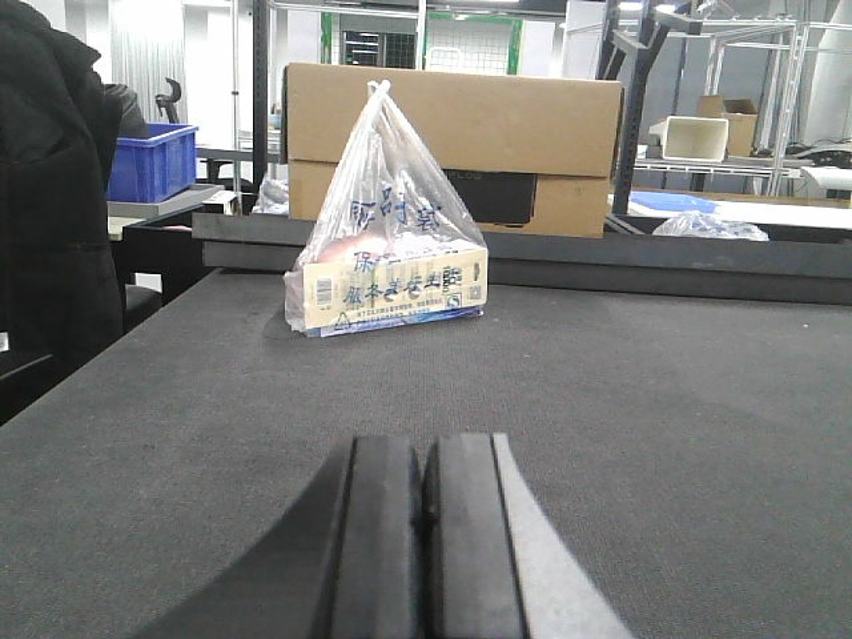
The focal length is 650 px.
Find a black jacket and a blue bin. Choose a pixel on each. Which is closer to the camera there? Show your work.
Black jacket: at (57, 119), depth ≈ 95.0 cm
Blue bin: at (152, 167), depth ≈ 141.7 cm
Depths: 95.0 < 141.7
Answer: black jacket
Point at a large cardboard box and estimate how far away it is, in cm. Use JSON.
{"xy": [527, 143], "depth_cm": 89.5}
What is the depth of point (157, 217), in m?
1.36
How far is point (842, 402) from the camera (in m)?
0.59
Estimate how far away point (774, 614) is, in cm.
32.8
